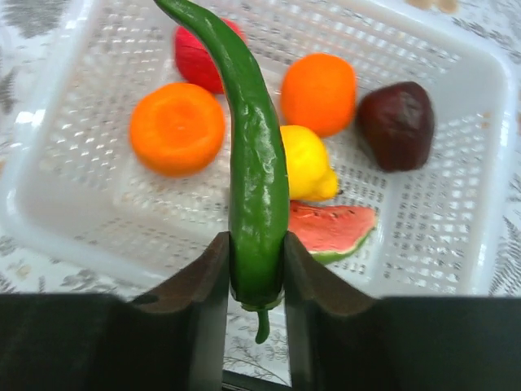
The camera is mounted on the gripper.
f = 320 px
If a grayscale depth render shows close things white and distant things black, which would be blacker, the green pepper @ [259, 187] or the food @ [395, 118]?
=> The food
On a round trip from its current spot to the food @ [395, 118] and back, does the gripper's outbound leg head left in the camera view?
=> No
After mirroring the image top-to-bottom, which would appear higher, the green pepper @ [259, 187] or the food @ [395, 118]?
=> The green pepper
Someone sees this photo directly on a screen. Which half, right or left, should they look at to find the food @ [395, 118]?
=> Right
Imagine walking toward the camera from a point far beyond both objects along its line of sight. Which would you reach second, the food @ [395, 118] or the green pepper @ [259, 187]?
=> The green pepper
